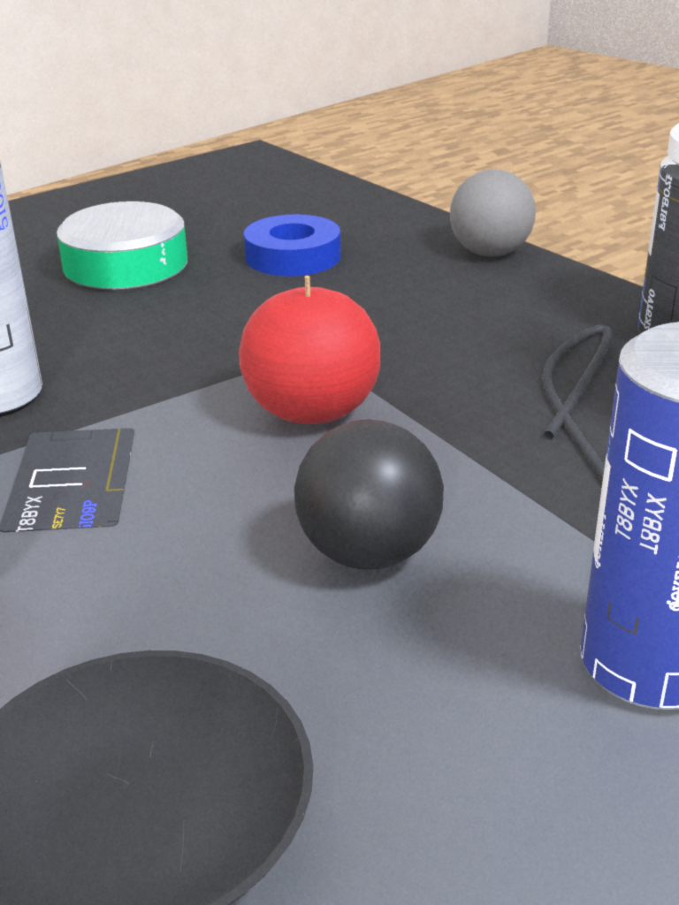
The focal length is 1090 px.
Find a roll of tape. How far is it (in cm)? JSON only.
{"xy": [292, 245], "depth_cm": 73.9}
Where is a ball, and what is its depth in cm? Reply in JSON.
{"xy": [492, 213], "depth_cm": 72.5}
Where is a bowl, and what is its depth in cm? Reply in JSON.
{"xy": [148, 782], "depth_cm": 36.8}
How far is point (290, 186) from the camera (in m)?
0.897
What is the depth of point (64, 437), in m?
0.564
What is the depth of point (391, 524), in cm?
43.2
